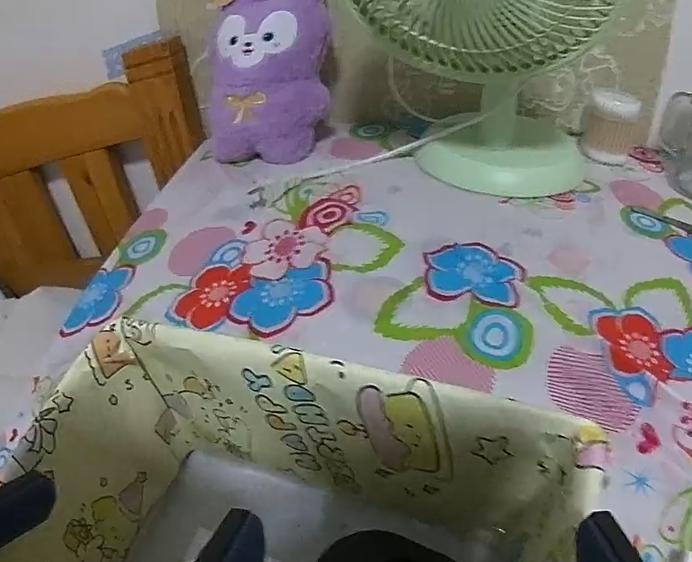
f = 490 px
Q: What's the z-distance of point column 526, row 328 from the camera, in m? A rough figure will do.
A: Approximately 0.29 m
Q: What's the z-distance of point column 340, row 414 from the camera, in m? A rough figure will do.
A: Approximately 0.17 m
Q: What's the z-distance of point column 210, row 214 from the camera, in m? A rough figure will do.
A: Approximately 0.44 m
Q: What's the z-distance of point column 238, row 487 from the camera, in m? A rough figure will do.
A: Approximately 0.22 m
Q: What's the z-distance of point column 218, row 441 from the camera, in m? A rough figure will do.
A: Approximately 0.21 m
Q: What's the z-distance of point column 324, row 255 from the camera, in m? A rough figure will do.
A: Approximately 0.37 m
